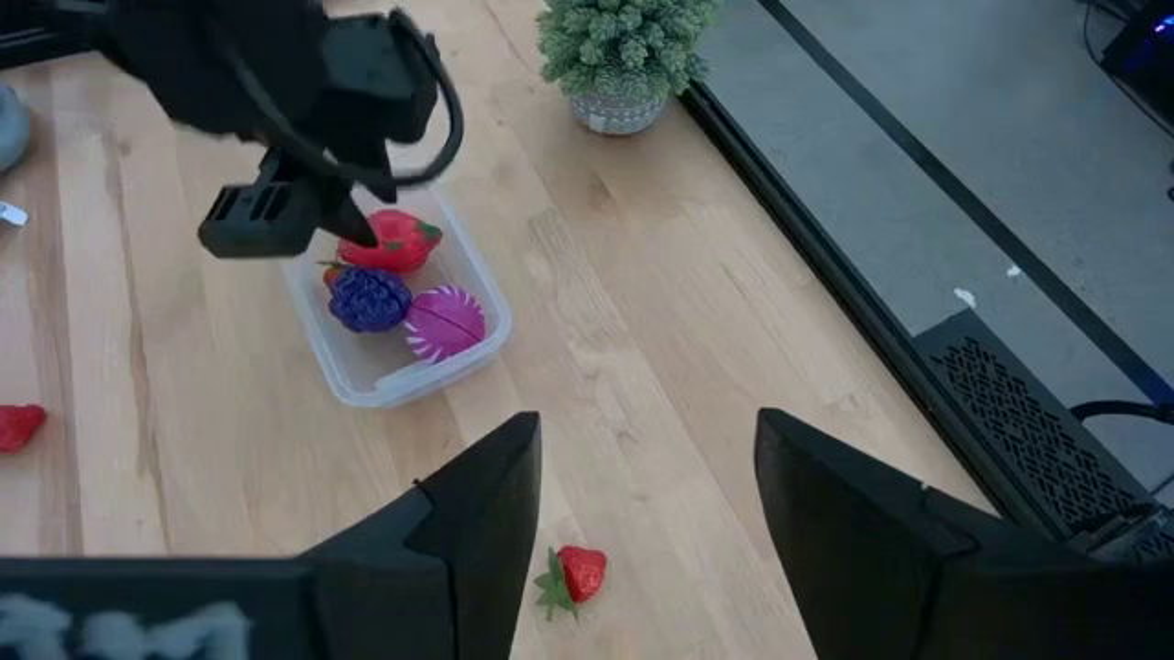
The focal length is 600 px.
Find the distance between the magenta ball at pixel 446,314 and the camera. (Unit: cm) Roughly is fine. 39cm
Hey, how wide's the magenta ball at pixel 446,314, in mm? 52mm
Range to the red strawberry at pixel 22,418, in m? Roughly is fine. 0.39m
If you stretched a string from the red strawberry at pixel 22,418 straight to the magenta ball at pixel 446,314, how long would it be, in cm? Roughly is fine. 28cm
